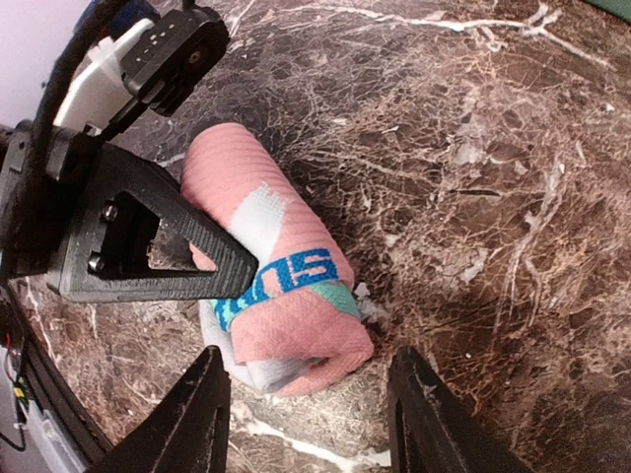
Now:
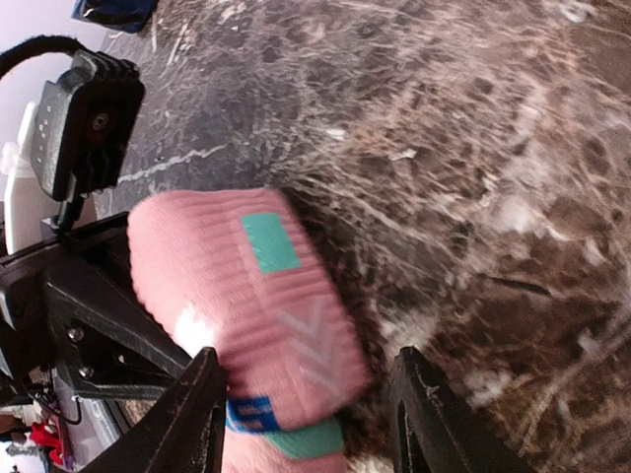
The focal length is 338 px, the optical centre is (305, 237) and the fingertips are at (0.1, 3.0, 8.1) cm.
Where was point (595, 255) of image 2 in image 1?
[520, 169]
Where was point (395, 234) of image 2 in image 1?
[390, 176]
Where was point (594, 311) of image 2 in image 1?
[528, 200]
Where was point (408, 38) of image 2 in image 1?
[390, 63]
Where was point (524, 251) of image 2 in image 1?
[476, 173]
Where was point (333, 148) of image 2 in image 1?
[338, 130]
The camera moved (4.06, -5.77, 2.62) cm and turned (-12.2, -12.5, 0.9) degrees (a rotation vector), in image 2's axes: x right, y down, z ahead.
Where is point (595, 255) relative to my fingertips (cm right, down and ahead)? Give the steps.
Match in image 1: (520, 169)
Lens distortion: too large to triangulate
Depth: about 6.4 cm
Right of the camera: about 7.3 cm
Down from the camera: about 0.5 cm
Offset = (right, down, depth) - fingertips = (7.3, 0.5, 6.4) - (0.1, 3.0, 8.1) = (7.2, -2.5, -1.7) cm
Between the fingers? no
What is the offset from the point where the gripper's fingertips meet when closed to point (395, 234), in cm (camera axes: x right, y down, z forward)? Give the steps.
Match in image 1: (390, 176)
Lens distortion: small
Corrected for the turn = (390, 176) rotated by (12.2, 12.5, -0.9) degrees = (482, 86)
Disparity in y = 86 - 234 = -148 px
Pixels from centre = 86 - 237 = -151 px
Depth = (focal length * move down - pixels from centre * move ahead) / disparity = (338 * (-5.77) - (-151) * 2.62) / (-148) = (-1950.26 - (-395.62)) / (-148) = -1554.64 / (-148) = 10.5 cm
Right of the camera = (x - centre x) * depth / focal length = (395 - 305) * 10.5 / 338 = 2.8 cm
Down from the camera = (y - centre y) * depth / focal length = (234 - 237) * 10.5 / 338 = -0.1 cm
Offset = (right, down, depth) - fingertips = (2.8, -0.1, 10.5) - (0.1, 3.0, 8.1) = (2.7, -3.1, 2.4) cm
Between the fingers? no
